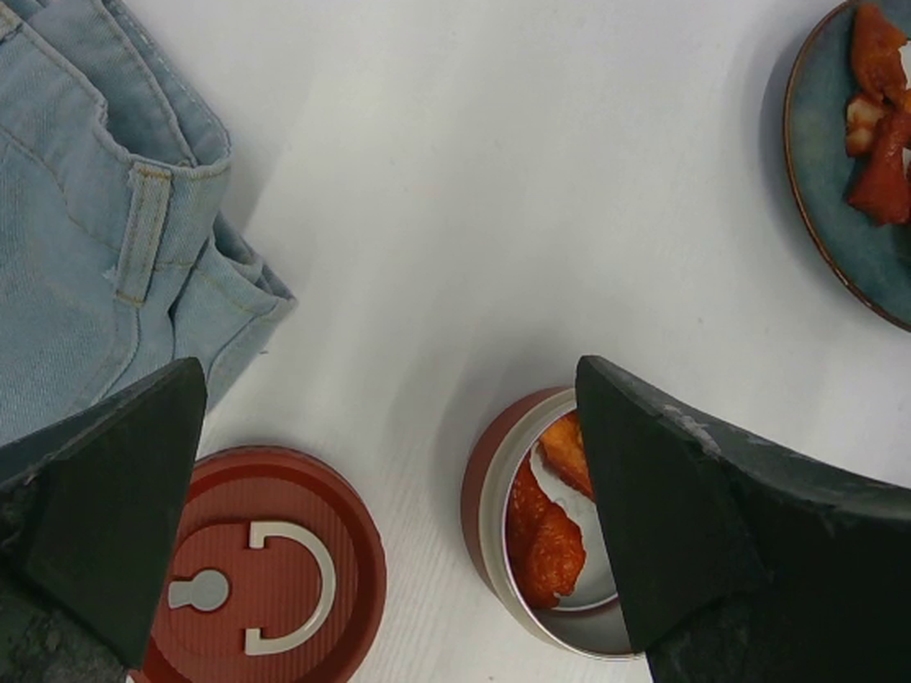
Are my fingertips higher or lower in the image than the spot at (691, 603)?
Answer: Higher.
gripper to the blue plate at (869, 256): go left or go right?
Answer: Right.
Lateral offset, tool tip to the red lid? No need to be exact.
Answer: Left: 5 cm.
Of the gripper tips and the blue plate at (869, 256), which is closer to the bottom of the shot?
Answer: The gripper tips.
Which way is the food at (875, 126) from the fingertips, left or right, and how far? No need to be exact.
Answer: Right: 28 cm.
